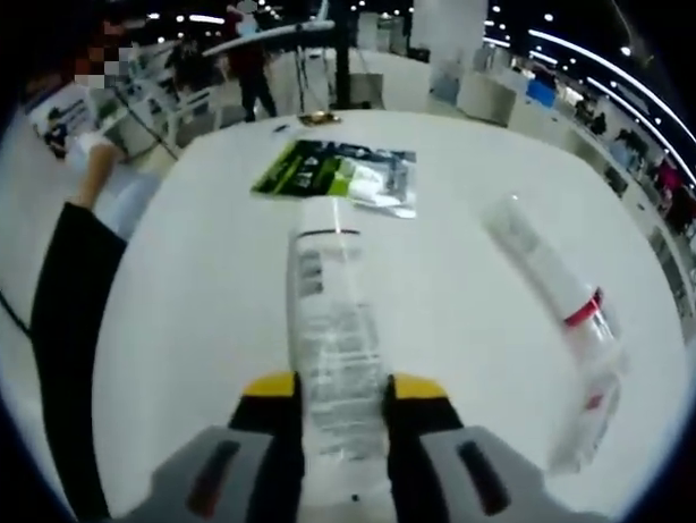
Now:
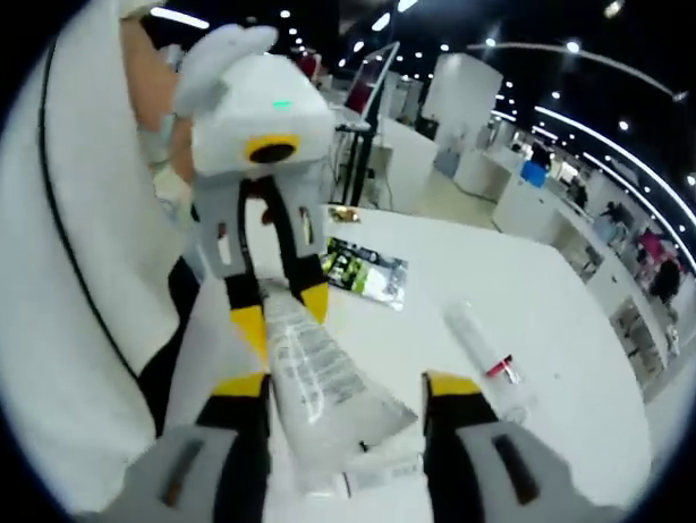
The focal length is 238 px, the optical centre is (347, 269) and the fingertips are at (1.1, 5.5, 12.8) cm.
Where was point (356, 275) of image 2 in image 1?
[334, 175]
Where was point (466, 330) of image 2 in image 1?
[528, 248]
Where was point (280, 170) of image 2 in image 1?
out of view
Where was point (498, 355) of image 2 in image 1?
[585, 289]
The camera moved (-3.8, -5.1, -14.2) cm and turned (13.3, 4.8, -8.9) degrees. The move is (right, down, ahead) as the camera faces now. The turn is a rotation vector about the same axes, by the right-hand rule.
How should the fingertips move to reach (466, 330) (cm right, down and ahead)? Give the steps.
In image 1: (528, 248)
Lens distortion: too large to triangulate
Depth: about 31.3 cm
Right of the camera: about 17.6 cm
Down from the camera: about 9.1 cm
Offset = (right, down, depth) - fingertips = (17.6, 9.1, 31.3) - (1.1, 5.5, 12.8) = (16.5, 3.6, 18.5) cm
Between the fingers? no
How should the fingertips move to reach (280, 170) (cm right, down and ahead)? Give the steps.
In image 1: out of view, so can't triangulate
Depth: about 13.9 cm
Right of the camera: about -4.3 cm
Down from the camera: about -6.3 cm
Offset = (right, down, depth) - fingertips = (-4.3, -6.3, 13.9) - (1.1, 5.5, 12.8) = (-5.4, -11.8, 1.1) cm
Between the fingers? no
